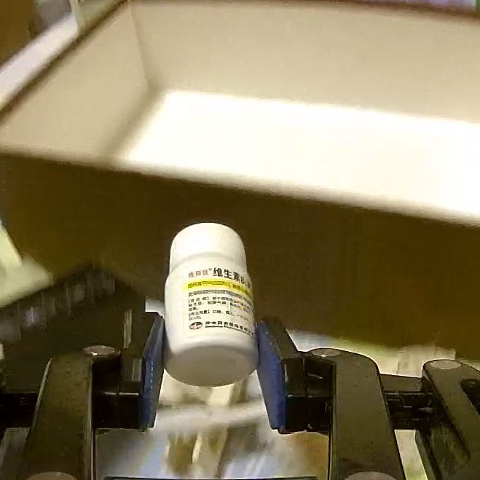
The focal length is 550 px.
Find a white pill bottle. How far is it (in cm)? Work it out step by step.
Pixel: (212, 303)
Edges: (164, 306), (254, 303)
Size in the image = sqrt((254 - 164)^2 + (306 - 303)^2) = 90 px
True size ≈ 2.2 cm
Depth = focal length * true size / size in the image = 550 * 2.2 / 90 = 13.4 cm
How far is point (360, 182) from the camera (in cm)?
42.8
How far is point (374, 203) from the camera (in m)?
0.245
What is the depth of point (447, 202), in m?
0.398
